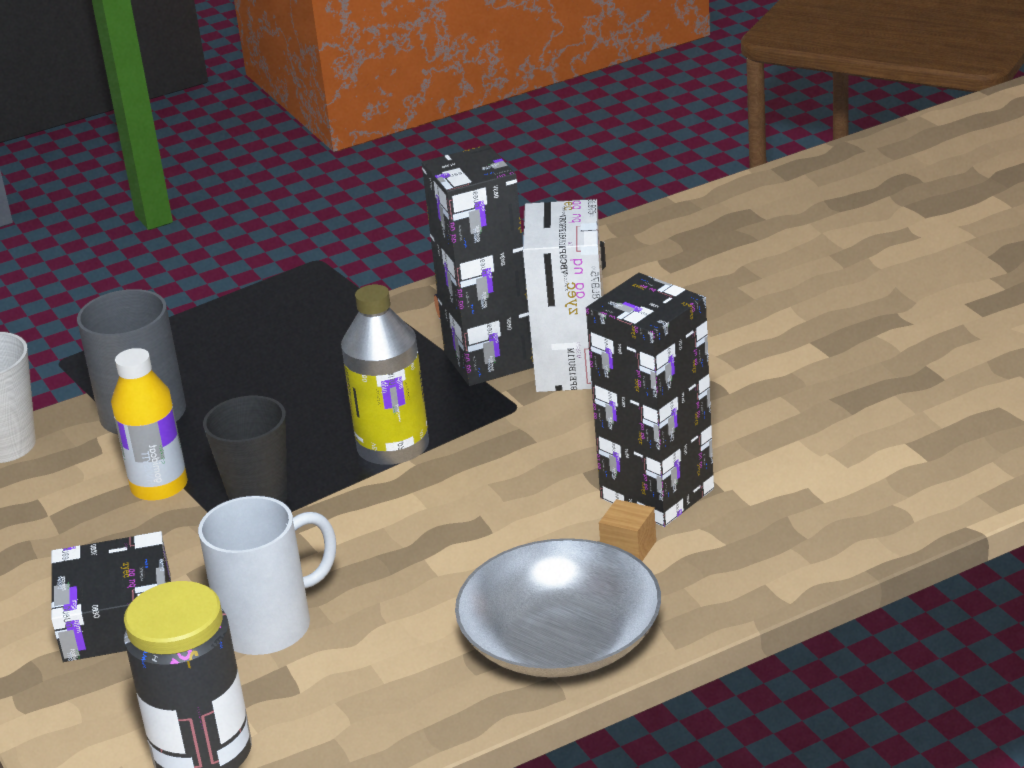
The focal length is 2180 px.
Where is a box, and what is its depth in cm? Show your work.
Location: (561, 289)
Endpoints: (558, 202), (571, 389)
Size in pixels = √((571 - 558)² + (389 - 202)²) = 187 px
Real size ≈ 17.7 cm
Depth = focal length × real size / size in pixels = 2180 × 17.7 / 187 = 206.3 cm
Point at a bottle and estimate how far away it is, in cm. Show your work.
Location: (384, 381)
Endpoints: (370, 285), (395, 463)
Size in pixels = √((395 - 370)² + (463 - 285)²) = 180 px
Real size ≈ 17.0 cm
Depth = focal length × real size / size in pixels = 2180 × 17.0 / 180 = 205.9 cm
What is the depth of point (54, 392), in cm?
364.5
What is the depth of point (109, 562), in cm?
182.2
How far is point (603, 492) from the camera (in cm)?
191.1
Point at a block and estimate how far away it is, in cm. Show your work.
Location: (629, 527)
Endpoints: (605, 514), (655, 537)
Size in pixels = √((655 - 605)² + (537 - 514)²) = 55 px
Real size ≈ 4.8 cm
Depth = focal length × real size / size in pixels = 2180 × 4.8 / 55 = 190.3 cm
